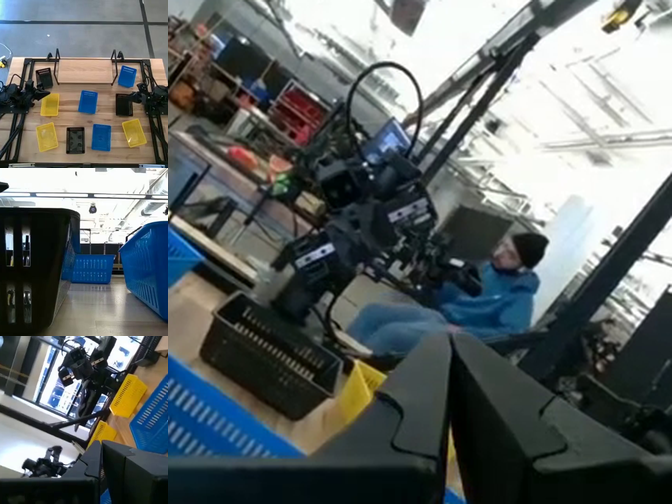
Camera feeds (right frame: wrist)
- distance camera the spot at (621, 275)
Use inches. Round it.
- 31 inches
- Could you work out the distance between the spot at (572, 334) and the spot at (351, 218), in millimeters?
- 387 millimeters
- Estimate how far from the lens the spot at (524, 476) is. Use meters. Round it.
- 0.06 meters
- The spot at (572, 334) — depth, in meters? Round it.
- 0.79 meters
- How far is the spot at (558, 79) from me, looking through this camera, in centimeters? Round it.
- 358 centimeters
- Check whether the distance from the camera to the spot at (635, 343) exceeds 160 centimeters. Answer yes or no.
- yes
